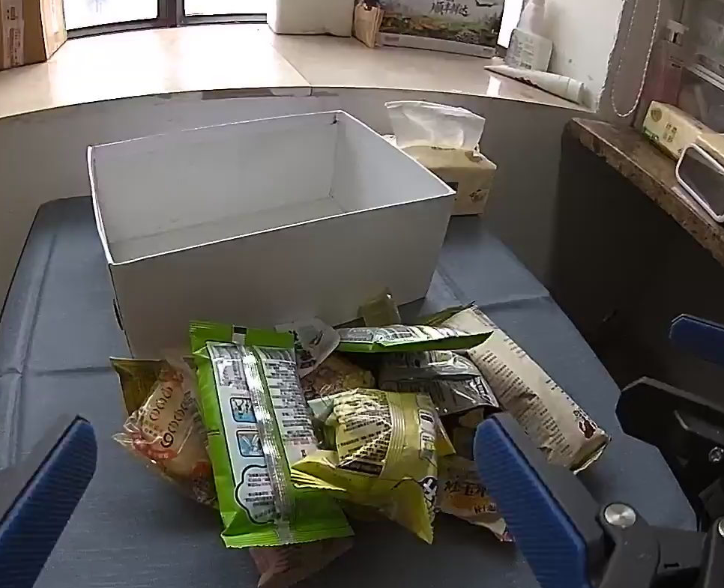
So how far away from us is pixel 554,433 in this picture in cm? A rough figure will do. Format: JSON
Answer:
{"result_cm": 31}
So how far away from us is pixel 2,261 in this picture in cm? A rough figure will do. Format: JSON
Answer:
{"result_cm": 52}
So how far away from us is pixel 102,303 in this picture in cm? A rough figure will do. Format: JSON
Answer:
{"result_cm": 38}
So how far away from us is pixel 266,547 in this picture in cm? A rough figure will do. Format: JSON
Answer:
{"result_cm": 23}
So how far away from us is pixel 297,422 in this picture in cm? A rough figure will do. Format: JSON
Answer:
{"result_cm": 27}
